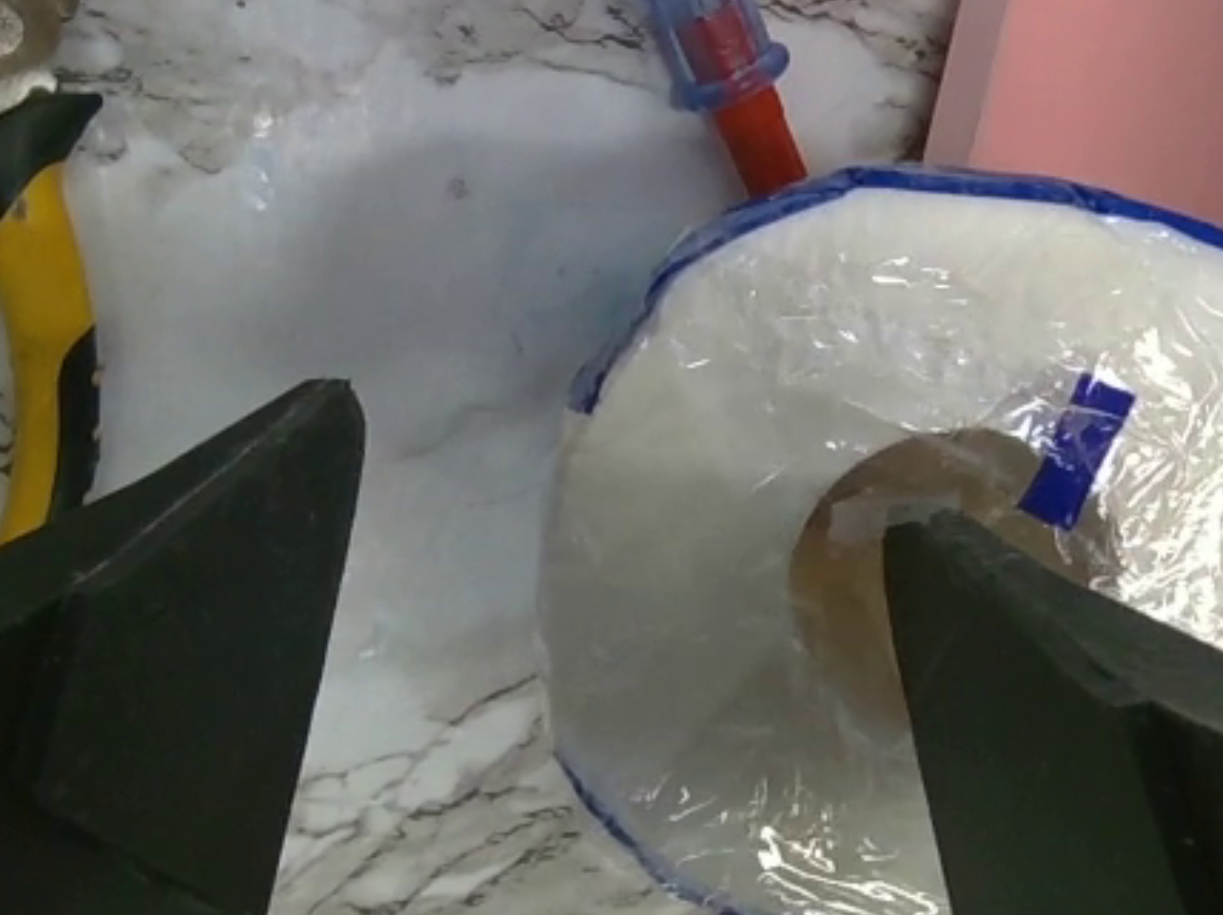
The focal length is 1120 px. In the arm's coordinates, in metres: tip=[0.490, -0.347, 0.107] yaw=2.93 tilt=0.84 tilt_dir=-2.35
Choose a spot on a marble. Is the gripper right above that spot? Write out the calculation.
Marble: at (389, 158)
Going straight down, the gripper lands at: (604, 513)
Error right in the image ≈ -0.001 m
Error up in the image ≈ 0.046 m
Image right, in the arm's axes = (cos(yaw), sin(yaw)) = (cos(2.93), sin(2.93)) = (-0.978, 0.210)
Image up, in the arm's axes = (-sin(yaw), cos(yaw)) = (-0.210, -0.978)
Move = error right · image right + error up · image up = -0.001 · (-0.978, 0.210) + 0.046 · (-0.210, -0.978) = (-0.009, -0.045) m
Target = tip + move = (0.490, -0.347) + (-0.009, -0.045) = (0.481, -0.392) m
Distance to move = √((-0.009)² + (-0.045)²) = 0.046 m
Lined up (within 0.02 m)? 0.046 ≥ 0.02, so no
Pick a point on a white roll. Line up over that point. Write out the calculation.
White roll: at (1079, 366)
Going straight down, the gripper lands at: (604, 513)
Error right in the image ≈ 0.048 m
Error up in the image ≈ 0.020 m
Image right, in the arm's axes = (cos(yaw), sin(yaw)) = (cos(2.93), sin(2.93)) = (-0.978, 0.210)
Image up, in the arm's axes = (-sin(yaw), cos(yaw)) = (-0.210, -0.978)
Move = error right · image right + error up · image up = 0.048 · (-0.978, 0.210) + 0.020 · (-0.210, -0.978) = (-0.051, -0.009) m
Target = tip + move = (0.490, -0.347) + (-0.051, -0.009) = (0.439, -0.356) m
Distance to move = √((-0.051)² + (-0.009)²) = 0.052 m
Lined up to begin with (within 0.02 m)? 0.052 ≥ 0.02, so no
